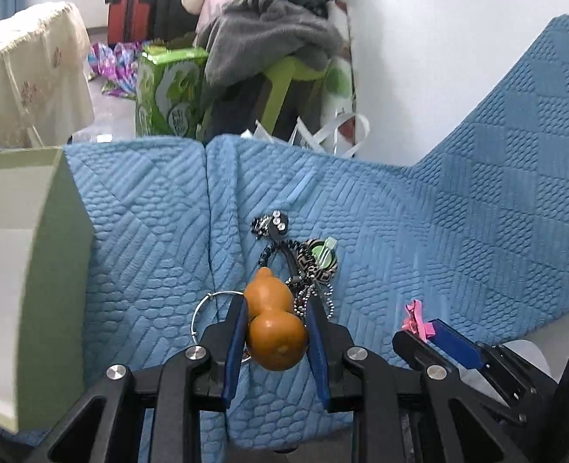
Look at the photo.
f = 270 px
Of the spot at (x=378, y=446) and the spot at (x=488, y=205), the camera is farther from the spot at (x=488, y=205).
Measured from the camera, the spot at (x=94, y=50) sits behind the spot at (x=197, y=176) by 537 millimeters.
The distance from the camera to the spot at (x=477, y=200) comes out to 342 millimeters.
